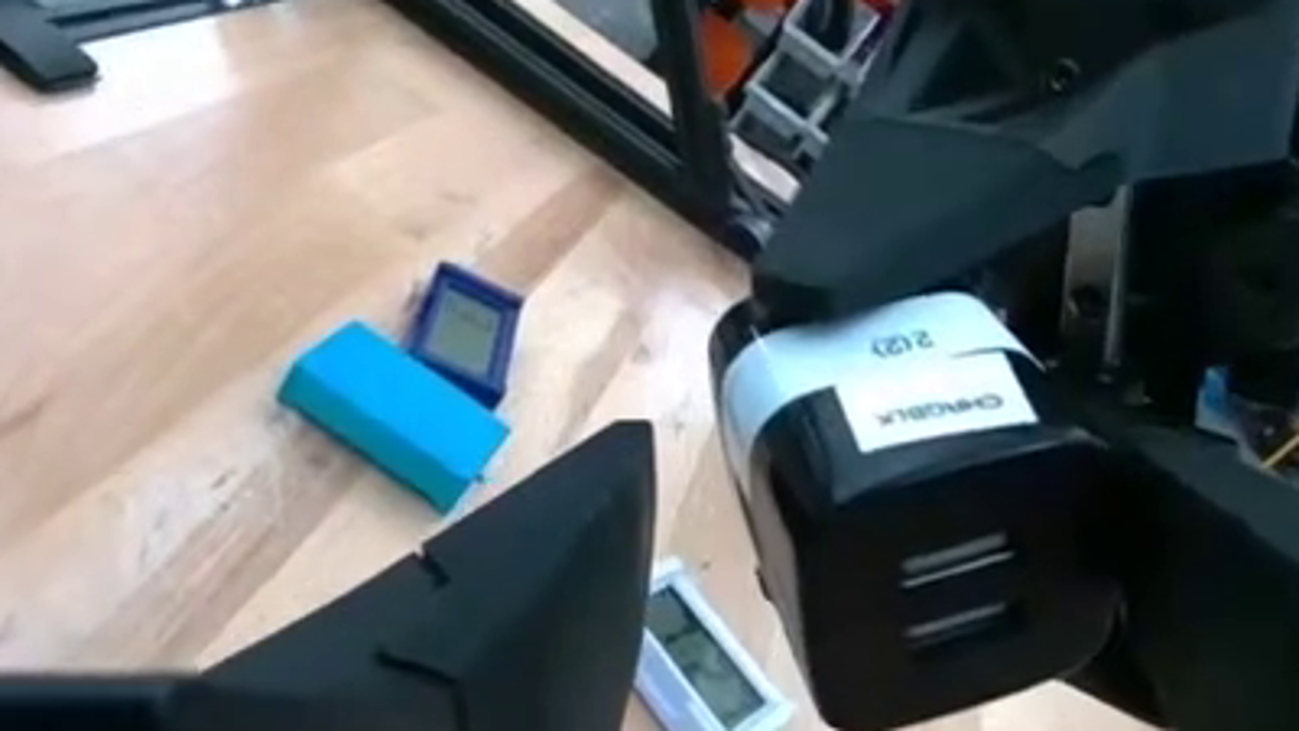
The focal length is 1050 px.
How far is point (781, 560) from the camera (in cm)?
10.0
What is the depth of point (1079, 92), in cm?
13.0
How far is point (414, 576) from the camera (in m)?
0.07
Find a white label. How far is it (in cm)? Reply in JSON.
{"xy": [907, 397], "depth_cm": 9.8}
